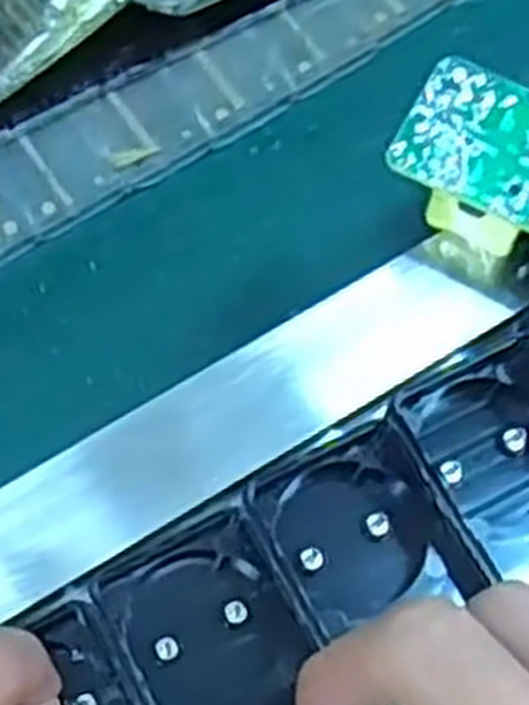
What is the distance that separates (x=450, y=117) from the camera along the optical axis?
11.80 inches

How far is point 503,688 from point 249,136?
0.786ft

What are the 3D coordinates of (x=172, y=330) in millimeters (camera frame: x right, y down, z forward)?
(-30, -7, 370)

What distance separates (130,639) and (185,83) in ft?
0.657

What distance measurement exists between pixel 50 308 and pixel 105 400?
0.036 metres

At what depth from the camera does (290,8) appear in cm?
40.7

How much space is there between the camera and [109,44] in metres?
0.387

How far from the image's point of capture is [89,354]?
36.3cm

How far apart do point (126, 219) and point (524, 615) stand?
207mm

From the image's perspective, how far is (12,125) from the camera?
37.9cm

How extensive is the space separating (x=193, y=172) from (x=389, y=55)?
0.079 meters

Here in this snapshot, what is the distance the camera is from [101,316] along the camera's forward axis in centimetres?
36.8

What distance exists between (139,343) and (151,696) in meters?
0.133

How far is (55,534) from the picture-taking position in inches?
11.63

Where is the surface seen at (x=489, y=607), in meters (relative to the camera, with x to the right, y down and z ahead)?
(0.044, 0.050, 0.226)

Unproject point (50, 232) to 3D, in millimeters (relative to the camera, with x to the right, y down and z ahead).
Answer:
(-69, -39, 370)

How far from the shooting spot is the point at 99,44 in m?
0.386

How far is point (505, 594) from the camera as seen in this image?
0.227m
